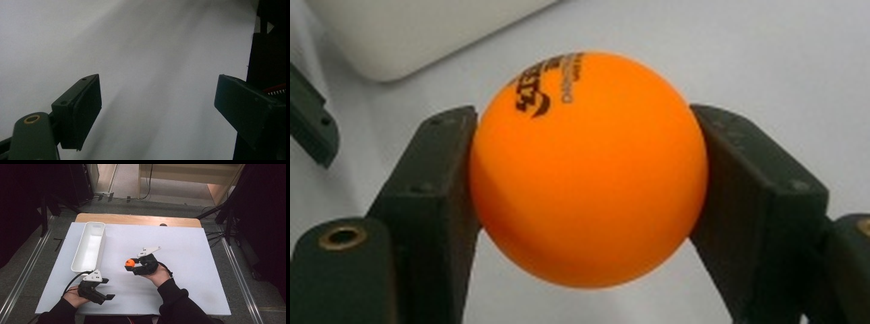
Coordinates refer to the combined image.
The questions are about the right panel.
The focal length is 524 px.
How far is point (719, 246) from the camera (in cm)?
9.1
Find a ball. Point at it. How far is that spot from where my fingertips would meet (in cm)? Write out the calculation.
Where the fingertips would meet: pixel (585, 200), depth ≈ 11.2 cm
Ball: pixel (587, 169), depth ≈ 8.2 cm
Forward = object depth - fingertip depth = 8.2 - 11.2 = -3.0 cm
Right of the fingertips ≈ -0.2 cm
Down from the fingertips ≈ -0.7 cm
Total distance = √(forward² + right² + down²) = √((-3.0)² + (-0.2)² + (-0.7)²) = 3.1 cm
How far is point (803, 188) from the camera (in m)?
0.075
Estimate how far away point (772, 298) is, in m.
0.081
